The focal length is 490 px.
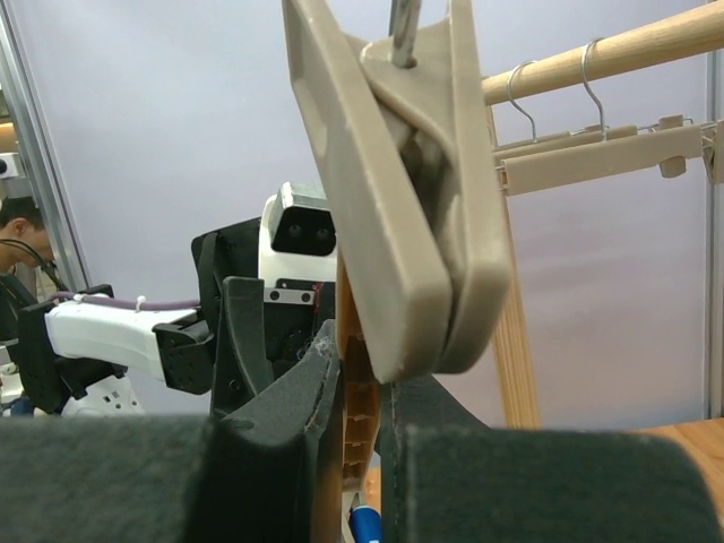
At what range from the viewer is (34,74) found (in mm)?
733

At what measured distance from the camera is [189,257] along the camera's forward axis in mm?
787

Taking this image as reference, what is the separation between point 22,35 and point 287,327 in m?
0.710

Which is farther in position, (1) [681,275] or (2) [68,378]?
(1) [681,275]

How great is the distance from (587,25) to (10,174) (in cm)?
85.8

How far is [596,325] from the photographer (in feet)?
2.569

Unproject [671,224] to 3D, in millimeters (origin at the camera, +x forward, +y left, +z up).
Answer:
(739, -490, 74)

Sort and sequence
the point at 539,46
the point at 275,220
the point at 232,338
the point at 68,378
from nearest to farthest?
the point at 232,338
the point at 275,220
the point at 68,378
the point at 539,46

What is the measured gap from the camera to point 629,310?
2.540 feet

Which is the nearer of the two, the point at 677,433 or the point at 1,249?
the point at 677,433

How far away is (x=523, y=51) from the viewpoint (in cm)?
66.9

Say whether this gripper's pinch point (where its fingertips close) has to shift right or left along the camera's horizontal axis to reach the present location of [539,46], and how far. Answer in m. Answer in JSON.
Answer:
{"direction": "right", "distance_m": 0.247}

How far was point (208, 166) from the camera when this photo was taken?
2.467 feet

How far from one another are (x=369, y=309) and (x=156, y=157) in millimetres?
768

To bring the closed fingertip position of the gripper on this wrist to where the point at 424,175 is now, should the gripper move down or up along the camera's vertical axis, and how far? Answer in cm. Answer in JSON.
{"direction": "up", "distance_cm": 3.3}

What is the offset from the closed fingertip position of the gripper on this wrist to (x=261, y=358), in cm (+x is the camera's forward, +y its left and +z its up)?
(11.7, 5.6, -2.8)

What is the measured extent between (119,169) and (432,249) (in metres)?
0.809

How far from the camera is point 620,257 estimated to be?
75.5 cm

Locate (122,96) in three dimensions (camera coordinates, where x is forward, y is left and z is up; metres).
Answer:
(0.734, 0.353, 0.259)

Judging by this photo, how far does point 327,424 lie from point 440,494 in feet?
0.146

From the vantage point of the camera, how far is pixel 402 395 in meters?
0.088

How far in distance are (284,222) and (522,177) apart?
0.207m

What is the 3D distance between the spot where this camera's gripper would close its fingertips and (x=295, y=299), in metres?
0.165

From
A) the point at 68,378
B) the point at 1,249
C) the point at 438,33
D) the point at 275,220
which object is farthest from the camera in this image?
the point at 1,249

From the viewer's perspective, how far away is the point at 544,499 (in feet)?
0.097

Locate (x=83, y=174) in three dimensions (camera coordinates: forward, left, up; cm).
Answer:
(76.5, 42.7, 14.9)

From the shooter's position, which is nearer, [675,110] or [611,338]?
[675,110]
